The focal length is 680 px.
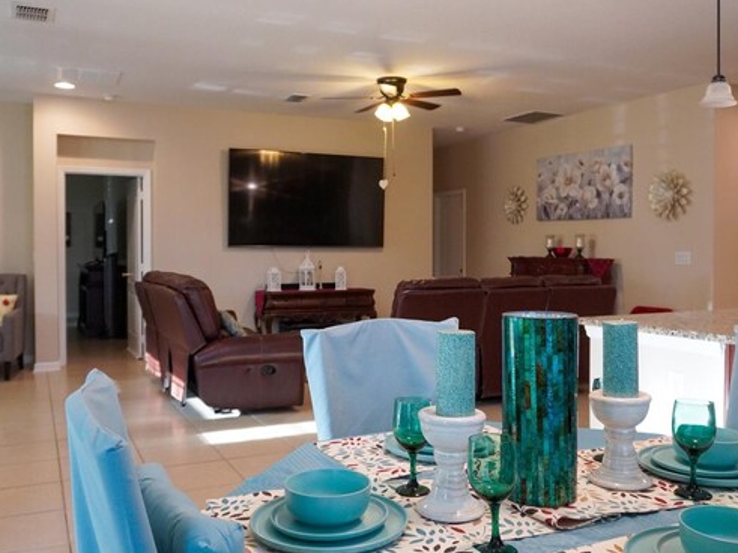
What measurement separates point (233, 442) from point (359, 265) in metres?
4.13

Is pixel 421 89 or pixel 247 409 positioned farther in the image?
pixel 421 89

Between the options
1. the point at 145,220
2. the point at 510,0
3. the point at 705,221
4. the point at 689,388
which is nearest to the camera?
the point at 689,388

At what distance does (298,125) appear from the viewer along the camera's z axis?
7818 millimetres

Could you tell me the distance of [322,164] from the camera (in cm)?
784

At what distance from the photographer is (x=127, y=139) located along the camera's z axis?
23.5 feet

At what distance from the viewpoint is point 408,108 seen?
722 centimetres

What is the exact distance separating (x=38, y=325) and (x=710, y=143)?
6.71 metres

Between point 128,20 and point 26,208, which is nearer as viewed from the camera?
point 128,20

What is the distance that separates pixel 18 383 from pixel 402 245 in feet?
14.3

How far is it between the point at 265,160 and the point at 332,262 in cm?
142

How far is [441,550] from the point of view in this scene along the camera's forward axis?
1.04 m

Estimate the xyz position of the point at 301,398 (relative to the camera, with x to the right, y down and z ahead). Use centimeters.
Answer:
(-49, 89, 497)

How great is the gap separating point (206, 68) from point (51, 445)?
3264 millimetres

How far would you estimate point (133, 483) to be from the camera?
0.79 meters

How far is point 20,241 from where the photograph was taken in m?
7.18

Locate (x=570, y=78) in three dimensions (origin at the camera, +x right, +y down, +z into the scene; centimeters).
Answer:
(181, -178, 604)

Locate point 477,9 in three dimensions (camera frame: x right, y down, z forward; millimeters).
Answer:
(698, -1720, 4333)

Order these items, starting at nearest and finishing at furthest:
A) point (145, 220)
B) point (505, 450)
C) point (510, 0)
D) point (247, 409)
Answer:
point (505, 450) → point (510, 0) → point (247, 409) → point (145, 220)

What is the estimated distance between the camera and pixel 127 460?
789 mm

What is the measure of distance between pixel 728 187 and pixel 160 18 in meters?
5.12

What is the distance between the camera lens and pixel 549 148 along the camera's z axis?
801 cm

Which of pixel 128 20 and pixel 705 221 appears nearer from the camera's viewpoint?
pixel 128 20
